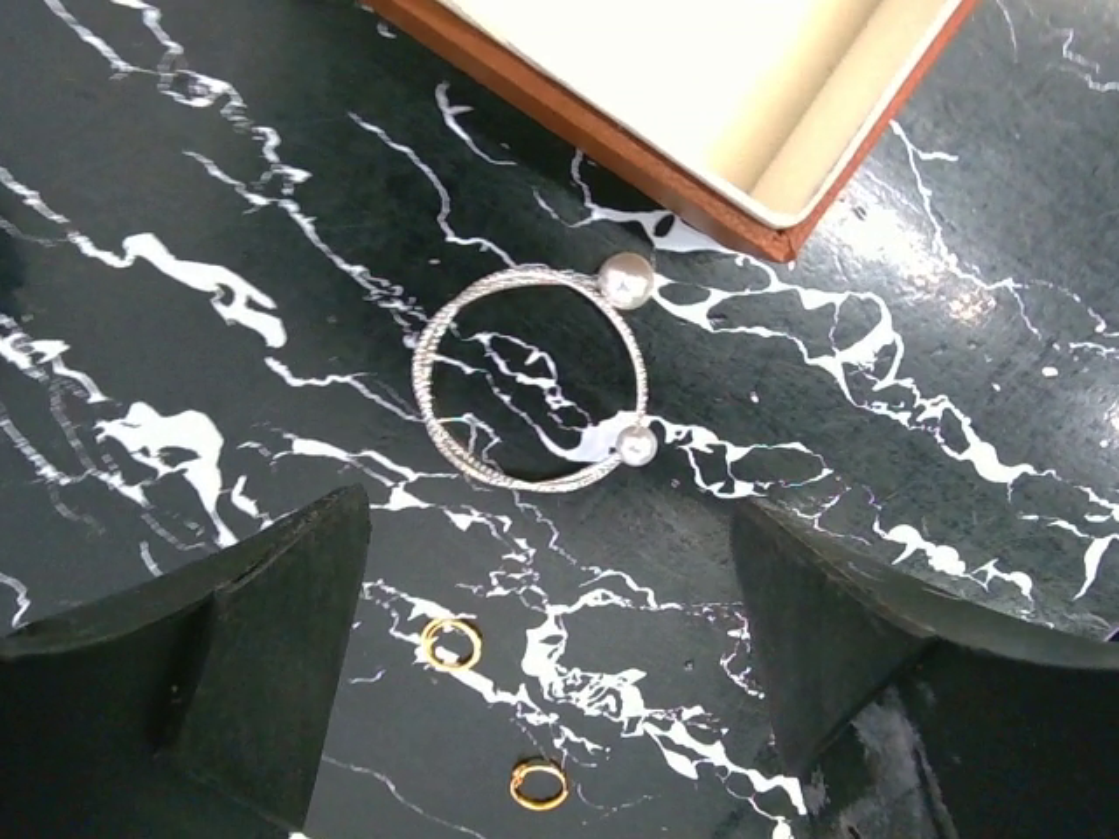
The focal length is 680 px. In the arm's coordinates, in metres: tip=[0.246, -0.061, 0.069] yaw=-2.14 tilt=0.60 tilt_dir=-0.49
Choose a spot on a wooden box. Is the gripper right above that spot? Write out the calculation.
Wooden box: at (736, 109)
Going straight down, the gripper lands at: (565, 434)
Offset right in the image ≈ 0.044 m
Offset up in the image ≈ 0.091 m
Image right, in the arm's axes = (cos(yaw), sin(yaw)) = (cos(-2.14), sin(-2.14)) = (-0.539, -0.842)
Image up, in the arm's axes = (-sin(yaw), cos(yaw)) = (0.842, -0.539)
Move = offset right × image right + offset up × image up = 0.044 × (-0.539, -0.842) + 0.091 × (0.842, -0.539) = (0.053, -0.086) m
New position = tip + move = (0.246, -0.061) + (0.053, -0.086) = (0.299, -0.147) m
Distance to move = √(0.053² + (-0.086)²) = 0.101 m
Lined up (within 0.02 m)? 0.101 ≥ 0.02, so no
